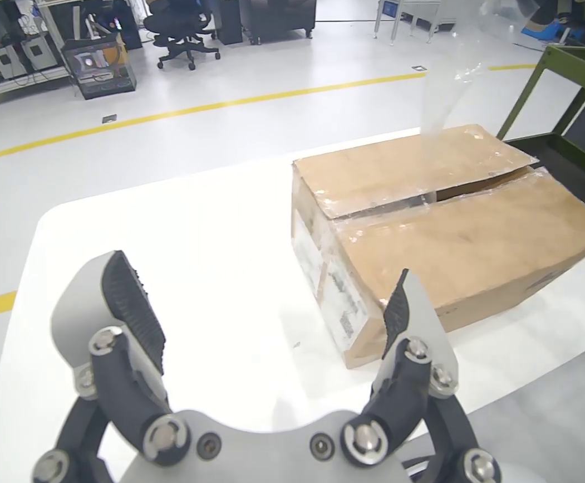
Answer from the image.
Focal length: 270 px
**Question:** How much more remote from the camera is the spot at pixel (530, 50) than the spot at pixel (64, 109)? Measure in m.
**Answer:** 1.30

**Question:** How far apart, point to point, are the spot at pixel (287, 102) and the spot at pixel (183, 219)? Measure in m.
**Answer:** 2.10

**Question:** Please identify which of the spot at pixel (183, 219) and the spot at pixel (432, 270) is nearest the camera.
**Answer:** spot at pixel (432, 270)

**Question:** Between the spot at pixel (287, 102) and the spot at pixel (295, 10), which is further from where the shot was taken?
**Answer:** spot at pixel (295, 10)

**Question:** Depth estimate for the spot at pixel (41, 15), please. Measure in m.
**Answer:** 2.04

